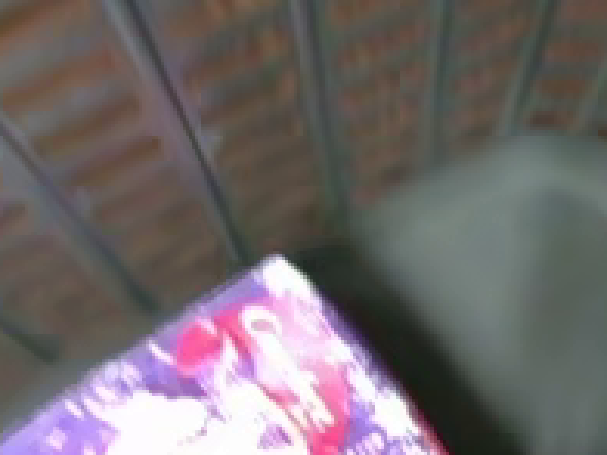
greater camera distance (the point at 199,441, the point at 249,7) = the point at 199,441
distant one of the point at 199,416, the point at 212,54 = the point at 199,416
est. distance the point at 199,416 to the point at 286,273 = 0.048 m
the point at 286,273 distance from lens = 0.298 m
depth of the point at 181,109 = 0.240 m
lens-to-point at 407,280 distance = 0.355 m
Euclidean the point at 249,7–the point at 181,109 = 0.035 m
